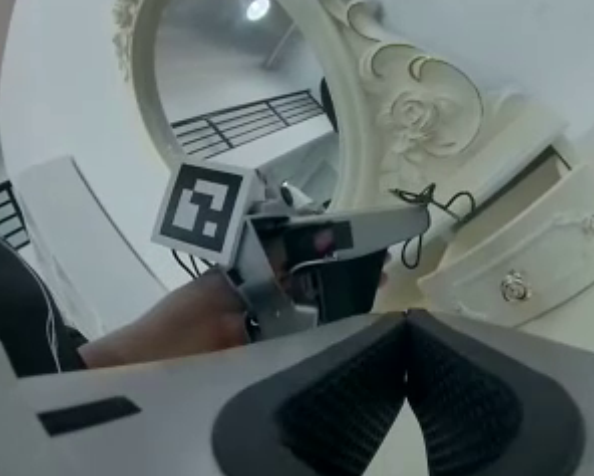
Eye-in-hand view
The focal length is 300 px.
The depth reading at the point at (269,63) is 0.477 meters.
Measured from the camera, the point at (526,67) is 0.265 meters away.
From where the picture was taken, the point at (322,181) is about 0.530 meters away.
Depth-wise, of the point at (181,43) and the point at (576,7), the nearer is the point at (576,7).
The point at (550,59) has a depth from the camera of 0.242 meters.
